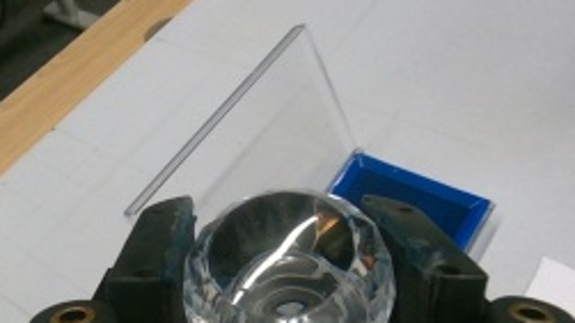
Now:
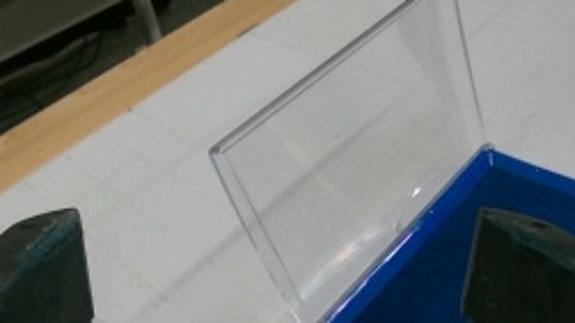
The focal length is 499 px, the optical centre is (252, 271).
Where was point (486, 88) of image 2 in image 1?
[363, 85]
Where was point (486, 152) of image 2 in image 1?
[357, 155]
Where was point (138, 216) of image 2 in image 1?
[77, 236]
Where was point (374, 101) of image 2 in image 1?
[254, 141]
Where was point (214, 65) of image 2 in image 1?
[125, 75]
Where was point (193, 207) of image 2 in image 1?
[124, 222]
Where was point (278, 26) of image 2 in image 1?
[180, 28]
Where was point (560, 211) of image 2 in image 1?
[412, 205]
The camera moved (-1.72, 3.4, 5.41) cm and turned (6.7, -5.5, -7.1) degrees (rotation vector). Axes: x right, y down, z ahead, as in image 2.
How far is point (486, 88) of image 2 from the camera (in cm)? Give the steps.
In image 1: (363, 85)
Lens distortion: small
With the camera's turn undone = (363, 85) rotated by (-6.7, 5.5, 7.1) degrees = (428, 162)
Disparity in y = 162 - 88 = 74 px
Pixels from centre = 162 - 271 = -109 px
Depth = (focal length * move down - pixels from centre * move ahead) / disparity = (499 * 3.4 - (-109) * 5.41) / 74 = (1696.6 - (-589.69)) / 74 = 2286.29 / 74 = 30.9 cm
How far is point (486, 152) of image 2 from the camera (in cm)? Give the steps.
In image 1: (357, 155)
Lens distortion: small
With the camera's turn undone = (357, 155) rotated by (-6.7, 5.5, 7.1) degrees = (416, 230)
Disparity in y = 230 - 152 = 78 px
Pixels from centre = 230 - 271 = -41 px
Depth = (focal length * move down - pixels from centre * move ahead) / disparity = (499 * 3.4 - (-41) * 5.41) / 78 = (1696.6 - (-221.81)) / 78 = 1918.41 / 78 = 24.6 cm
